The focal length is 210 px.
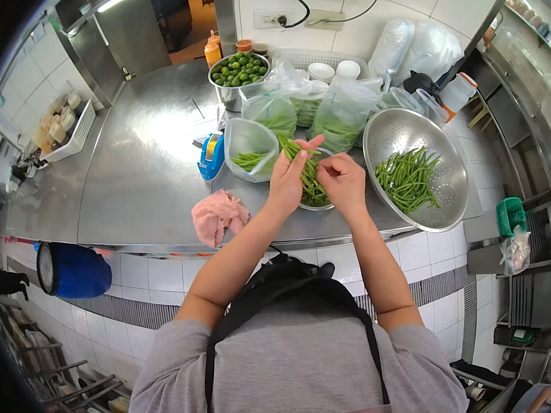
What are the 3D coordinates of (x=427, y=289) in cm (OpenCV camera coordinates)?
(118.2, 67.1, 126.8)

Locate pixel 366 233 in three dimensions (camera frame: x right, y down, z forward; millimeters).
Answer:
(143, 44, 310)

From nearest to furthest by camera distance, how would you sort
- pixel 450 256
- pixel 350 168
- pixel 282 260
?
1. pixel 350 168
2. pixel 282 260
3. pixel 450 256

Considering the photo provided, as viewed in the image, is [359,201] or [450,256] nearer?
[359,201]

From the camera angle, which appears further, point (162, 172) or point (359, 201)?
point (162, 172)

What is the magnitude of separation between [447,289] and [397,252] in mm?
652

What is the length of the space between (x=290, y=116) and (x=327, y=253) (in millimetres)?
1129

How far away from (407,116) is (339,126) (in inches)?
8.07

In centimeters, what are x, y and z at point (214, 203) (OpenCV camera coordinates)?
(-14.0, -0.7, 47.2)

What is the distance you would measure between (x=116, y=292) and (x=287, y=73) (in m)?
1.801

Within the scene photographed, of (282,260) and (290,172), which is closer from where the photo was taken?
(290,172)

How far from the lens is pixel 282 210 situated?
1.052 feet

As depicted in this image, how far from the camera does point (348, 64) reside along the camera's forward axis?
21.93 inches

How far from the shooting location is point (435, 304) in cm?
117.1

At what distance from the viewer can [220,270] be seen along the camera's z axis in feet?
1.049

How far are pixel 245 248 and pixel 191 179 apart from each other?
29.8cm

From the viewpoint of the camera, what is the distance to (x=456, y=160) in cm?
42.1

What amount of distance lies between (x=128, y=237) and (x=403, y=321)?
732 millimetres

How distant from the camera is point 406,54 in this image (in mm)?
450

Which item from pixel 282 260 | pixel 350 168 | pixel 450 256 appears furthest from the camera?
pixel 450 256

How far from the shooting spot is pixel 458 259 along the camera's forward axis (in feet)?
4.153

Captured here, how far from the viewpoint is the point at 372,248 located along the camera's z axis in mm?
309

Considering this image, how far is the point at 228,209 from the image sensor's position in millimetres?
464
